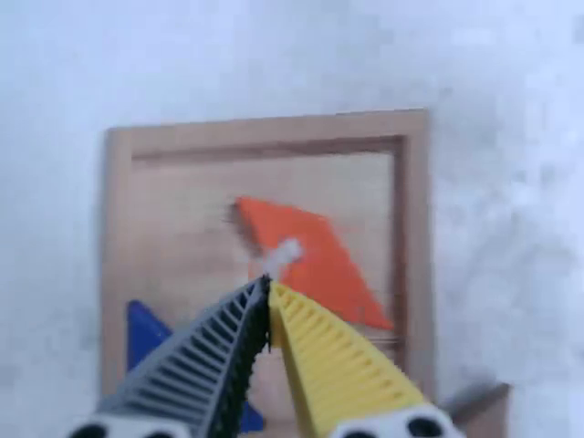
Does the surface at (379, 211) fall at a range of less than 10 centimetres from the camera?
No.

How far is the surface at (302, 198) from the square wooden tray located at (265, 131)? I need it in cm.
The distance is about 3.0 centimetres.

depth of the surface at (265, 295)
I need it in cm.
Somewhere near 12.0 centimetres.

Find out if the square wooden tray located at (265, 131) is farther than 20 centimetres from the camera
No.

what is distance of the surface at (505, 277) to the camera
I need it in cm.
Estimated at 16.2 centimetres.

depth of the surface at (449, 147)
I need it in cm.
Looks like 16.4 centimetres.

